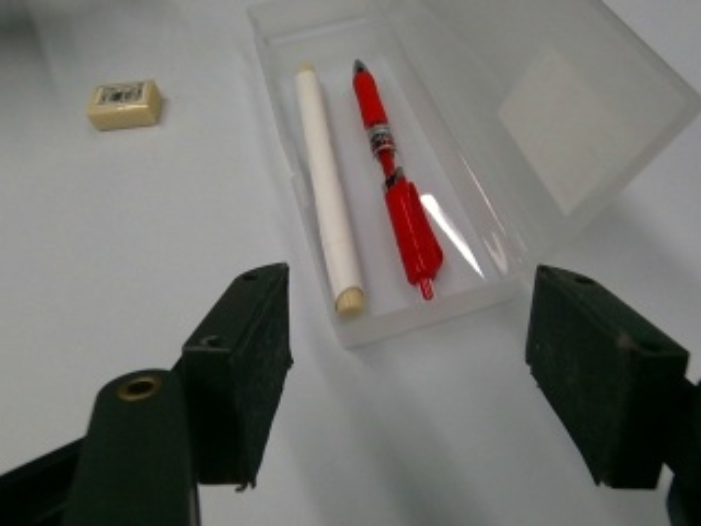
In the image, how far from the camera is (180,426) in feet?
0.204

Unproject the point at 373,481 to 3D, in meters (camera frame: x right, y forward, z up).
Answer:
(0.007, 0.149, -0.069)

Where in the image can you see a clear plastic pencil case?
[426, 301]

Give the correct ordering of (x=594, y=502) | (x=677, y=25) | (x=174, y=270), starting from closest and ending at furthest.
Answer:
(x=594, y=502)
(x=174, y=270)
(x=677, y=25)

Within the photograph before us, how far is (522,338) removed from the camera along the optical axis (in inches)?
6.67

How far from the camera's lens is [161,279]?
0.198 meters

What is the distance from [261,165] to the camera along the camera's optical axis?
227 mm

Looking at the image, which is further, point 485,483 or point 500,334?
point 500,334

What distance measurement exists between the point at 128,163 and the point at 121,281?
0.070 m

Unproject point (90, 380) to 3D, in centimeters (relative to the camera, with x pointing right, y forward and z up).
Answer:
(-9.6, 17.8, -4.4)

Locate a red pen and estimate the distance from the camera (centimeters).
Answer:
(393, 183), 20.4 centimeters

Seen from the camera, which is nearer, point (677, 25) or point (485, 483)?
point (485, 483)

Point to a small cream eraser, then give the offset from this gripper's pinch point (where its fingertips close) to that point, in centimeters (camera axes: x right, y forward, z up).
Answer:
[123,106], offset (-12.6, 13.1, 8.8)

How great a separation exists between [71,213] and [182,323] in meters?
0.088

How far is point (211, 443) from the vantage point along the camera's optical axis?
0.072 meters

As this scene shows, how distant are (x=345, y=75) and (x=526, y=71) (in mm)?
115

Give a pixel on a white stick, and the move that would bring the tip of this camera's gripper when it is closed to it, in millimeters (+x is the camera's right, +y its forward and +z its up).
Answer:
(327, 187), offset (-21, 89, 40)

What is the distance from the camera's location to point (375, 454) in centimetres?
15.3

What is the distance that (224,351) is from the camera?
0.229ft

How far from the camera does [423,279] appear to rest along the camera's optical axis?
17.8cm

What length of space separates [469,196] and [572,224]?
0.058m
